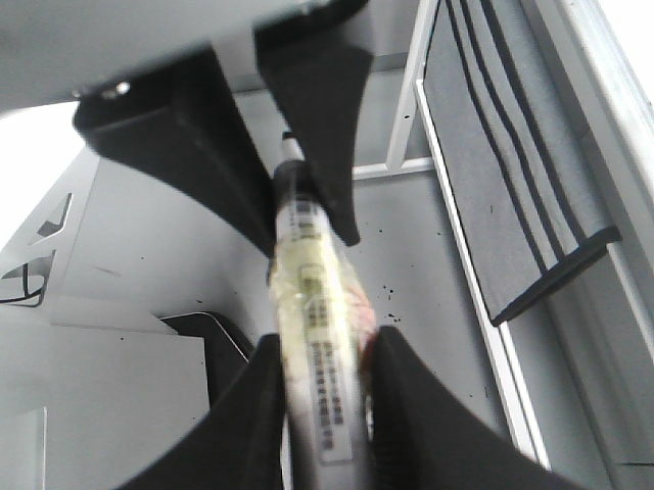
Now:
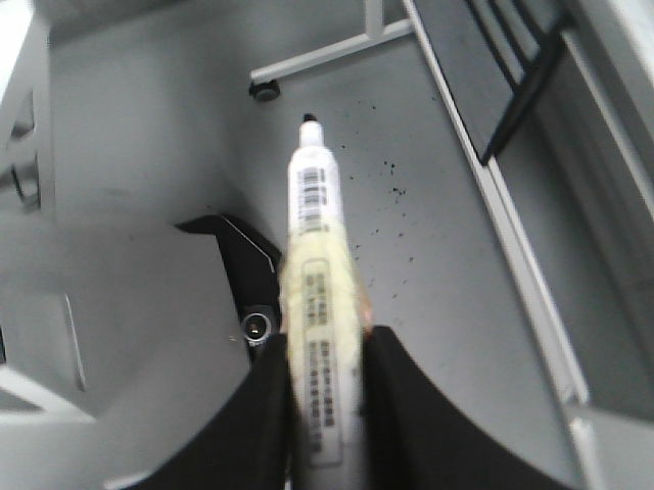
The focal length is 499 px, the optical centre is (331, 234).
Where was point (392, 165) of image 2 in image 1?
[391, 291]
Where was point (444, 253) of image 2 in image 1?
hidden
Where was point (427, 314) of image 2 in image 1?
hidden
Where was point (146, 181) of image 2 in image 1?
[142, 263]
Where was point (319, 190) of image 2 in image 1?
moved
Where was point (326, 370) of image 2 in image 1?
moved
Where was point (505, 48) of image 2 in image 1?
[539, 233]
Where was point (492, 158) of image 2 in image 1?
[504, 322]
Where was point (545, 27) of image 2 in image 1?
[588, 231]
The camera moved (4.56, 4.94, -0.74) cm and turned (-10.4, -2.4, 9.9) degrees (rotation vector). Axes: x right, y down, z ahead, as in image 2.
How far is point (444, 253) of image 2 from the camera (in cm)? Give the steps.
In image 1: hidden, so can't triangulate
Depth ≈ 104.9 cm
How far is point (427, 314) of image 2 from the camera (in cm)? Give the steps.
In image 1: hidden, so can't triangulate
Depth ≈ 102.7 cm
